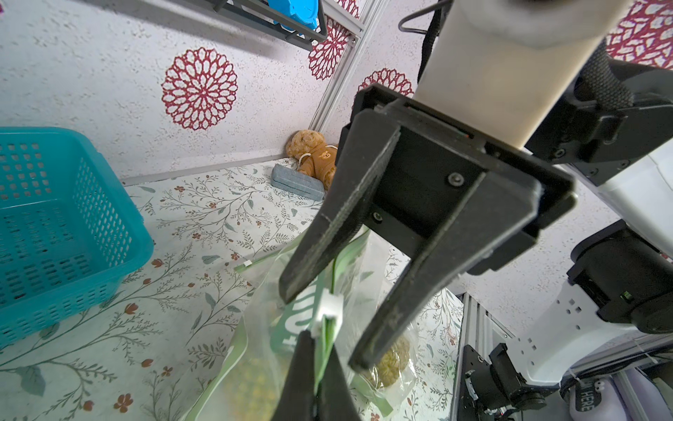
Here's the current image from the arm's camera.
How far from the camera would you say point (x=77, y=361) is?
Roughly 0.27 meters.
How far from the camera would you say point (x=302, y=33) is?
Roughly 0.43 meters.
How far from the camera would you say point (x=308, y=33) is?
Roughly 0.44 meters.
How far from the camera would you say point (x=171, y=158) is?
Roughly 0.53 meters.
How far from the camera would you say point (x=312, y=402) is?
Roughly 0.06 meters.
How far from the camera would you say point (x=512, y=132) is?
Roughly 0.09 meters.
